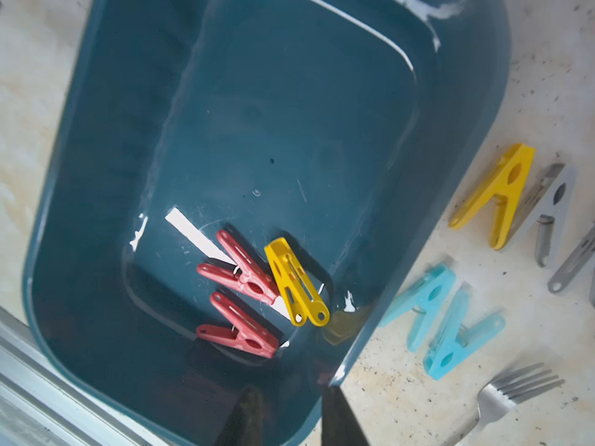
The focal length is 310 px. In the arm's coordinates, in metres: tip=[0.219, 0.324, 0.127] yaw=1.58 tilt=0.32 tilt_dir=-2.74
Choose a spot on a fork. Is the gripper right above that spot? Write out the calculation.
Fork: at (524, 384)
Going straight down, the gripper lands at: (316, 264)
Gap right in the image: about 0.137 m
Gap up in the image: about -0.072 m
Image right, in the arm's axes = (cos(yaw), sin(yaw)) = (cos(1.58), sin(1.58)) = (-0.009, 1.000)
Image up, in the arm's axes = (-sin(yaw), cos(yaw)) = (-1.000, -0.009)
Move = gap right * image right + gap up * image up = 0.137 * (-0.009, 1.000) + (-0.072) * (-1.000, -0.009) = (0.071, 0.138) m
Goal = tip + move = (0.219, 0.324) + (0.071, 0.138) = (0.290, 0.462) m
Length of the move = sqrt(0.071^2 + 0.138^2) = 0.155 m
Lined up (within 0.02 m)? 0.155 >= 0.02, so no
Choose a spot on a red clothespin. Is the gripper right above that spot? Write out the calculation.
Red clothespin: at (248, 338)
Going straight down, the gripper lands at: (316, 264)
Gap right in the image: about -0.044 m
Gap up in the image: about -0.047 m
Image right, in the arm's axes = (cos(yaw), sin(yaw)) = (cos(1.58), sin(1.58)) = (-0.009, 1.000)
Image up, in the arm's axes = (-sin(yaw), cos(yaw)) = (-1.000, -0.009)
Move = gap right * image right + gap up * image up = -0.044 * (-0.009, 1.000) + (-0.047) * (-1.000, -0.009) = (0.047, -0.044) m
Goal = tip + move = (0.219, 0.324) + (0.047, -0.044) = (0.266, 0.280) m
Length of the move = sqrt(0.047^2 + (-0.044)^2) = 0.064 m
Lined up (within 0.02 m)? 0.064 >= 0.02, so no
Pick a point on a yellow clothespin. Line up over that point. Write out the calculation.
Yellow clothespin: at (502, 184)
Going straight down, the gripper lands at: (316, 264)
Gap right in the image: about 0.103 m
Gap up in the image: about 0.051 m
Image right, in the arm's axes = (cos(yaw), sin(yaw)) = (cos(1.58), sin(1.58)) = (-0.009, 1.000)
Image up, in the arm's axes = (-sin(yaw), cos(yaw)) = (-1.000, -0.009)
Move = gap right * image right + gap up * image up = 0.103 * (-0.009, 1.000) + 0.051 * (-1.000, -0.009) = (-0.052, 0.103) m
Goal = tip + move = (0.219, 0.324) + (-0.052, 0.103) = (0.167, 0.427) m
Length of the move = sqrt((-0.052)^2 + 0.103^2) = 0.115 m
Already lined up (within 0.02 m)? 0.115 >= 0.02, so no
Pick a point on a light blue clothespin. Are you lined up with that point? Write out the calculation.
Light blue clothespin: at (426, 294)
Going straight down, the gripper lands at: (316, 264)
Gap right in the image: about 0.069 m
Gap up in the image: about -0.015 m
Image right, in the arm's axes = (cos(yaw), sin(yaw)) = (cos(1.58), sin(1.58)) = (-0.009, 1.000)
Image up, in the arm's axes = (-sin(yaw), cos(yaw)) = (-1.000, -0.009)
Move = gap right * image right + gap up * image up = 0.069 * (-0.009, 1.000) + (-0.015) * (-1.000, -0.009) = (0.014, 0.069) m
Goal = tip + move = (0.219, 0.324) + (0.014, 0.069) = (0.233, 0.393) m
Length of the move = sqrt(0.014^2 + 0.069^2) = 0.070 m
Lined up (within 0.02 m)? 0.070 >= 0.02, so no
